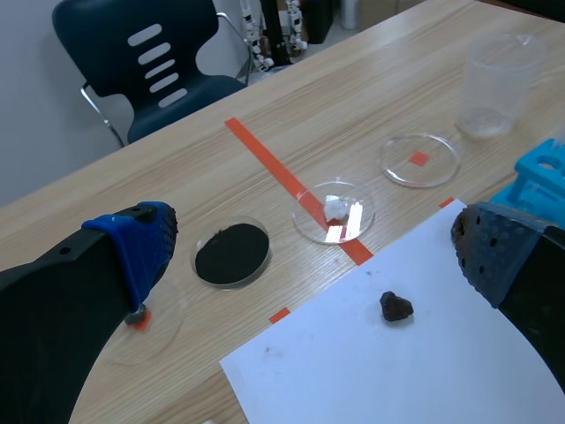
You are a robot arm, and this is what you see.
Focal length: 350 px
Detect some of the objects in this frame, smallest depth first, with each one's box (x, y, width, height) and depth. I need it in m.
1. white paper sheet: [221, 201, 344, 223], 0.298 m
2. dark brown rock: [380, 292, 34, 30], 0.300 m
3. small dark gray stone: [124, 304, 23, 22], 0.347 m
4. clear glass petri dish: [101, 274, 87, 92], 0.361 m
5. clear plastic cup: [457, 34, 89, 104], 0.365 m
6. petri dish with black powder: [192, 216, 78, 74], 0.382 m
7. white chunk: [324, 196, 26, 26], 0.387 m
8. clear glass petri dish: [292, 180, 83, 65], 0.389 m
9. clear glass petri dish: [380, 133, 80, 55], 0.430 m
10. dark blue chair: [53, 0, 199, 146], 1.076 m

